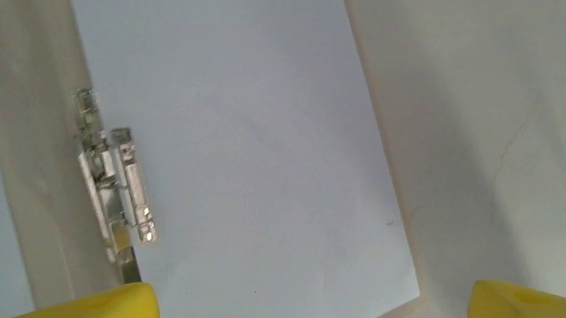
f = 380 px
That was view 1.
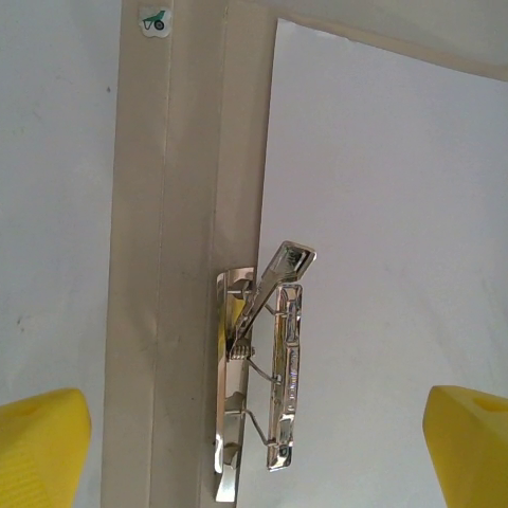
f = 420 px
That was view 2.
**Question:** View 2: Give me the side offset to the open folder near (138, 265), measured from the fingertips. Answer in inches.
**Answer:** 1.8 in left.

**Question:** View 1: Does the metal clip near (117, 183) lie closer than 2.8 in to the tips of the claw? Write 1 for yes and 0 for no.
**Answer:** 0

